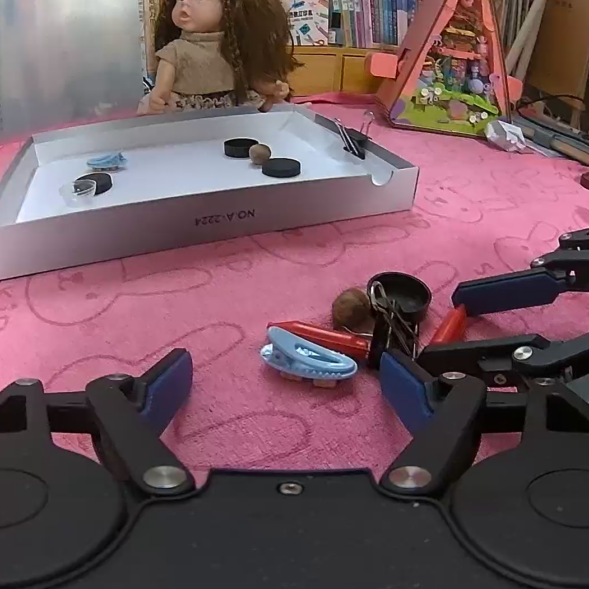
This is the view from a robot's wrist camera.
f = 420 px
Consider two claims. First: the doll at (222,31) is farther from the lens than the blue hair clip at (296,357). Second: the blue hair clip at (296,357) is farther from the lens than the doll at (222,31). Which one is correct, the first claim or the second claim?
a. the first claim b. the second claim
=> a
If this photo were printed on thin paper and viewed through the back against a light, would the small brown ball at (352,312) appear to the left or right of the doll at (222,31)?
a. left b. right
=> a
A robot reported the small brown ball at (352,312) as the more distant object compared with the doll at (222,31). Was that report accurate?
a. yes b. no
=> b
Would a line sliding down from the top of the photo reach the blue hair clip at (296,357) before the doll at (222,31)?
a. yes b. no
=> b
When a scanner sweeps this picture from top to bottom, does it reach the doll at (222,31) earlier than the blue hair clip at (296,357)?
a. yes b. no
=> a
Suppose the doll at (222,31) gets packed so it sits right over the small brown ball at (352,312). In the photo, does the doll at (222,31) move left or right?
a. right b. left
=> a
